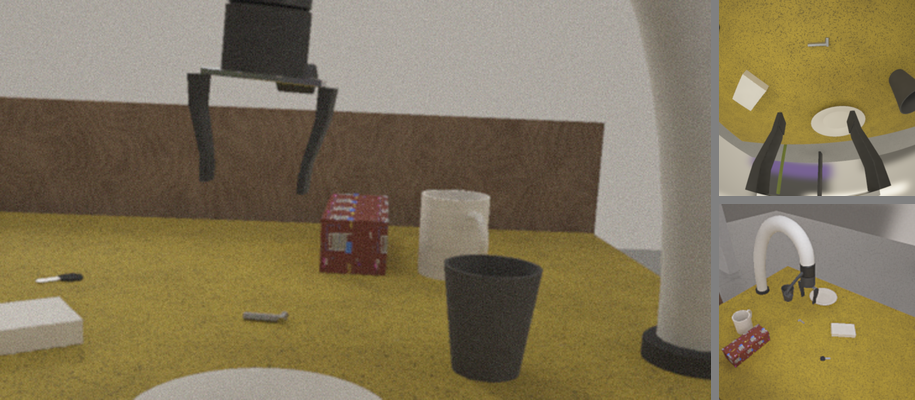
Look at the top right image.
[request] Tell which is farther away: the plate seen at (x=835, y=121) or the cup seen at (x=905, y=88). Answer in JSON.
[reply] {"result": "plate"}
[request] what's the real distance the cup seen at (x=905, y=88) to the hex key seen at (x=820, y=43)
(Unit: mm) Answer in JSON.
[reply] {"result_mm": 189}
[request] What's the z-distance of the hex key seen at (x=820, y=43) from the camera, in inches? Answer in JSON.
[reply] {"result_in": 7.6}
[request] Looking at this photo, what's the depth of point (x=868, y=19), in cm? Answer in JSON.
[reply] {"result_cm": 15.8}
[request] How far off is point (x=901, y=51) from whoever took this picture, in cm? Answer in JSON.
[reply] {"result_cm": 19.0}
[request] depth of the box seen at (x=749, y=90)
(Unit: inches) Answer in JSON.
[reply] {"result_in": 10.2}
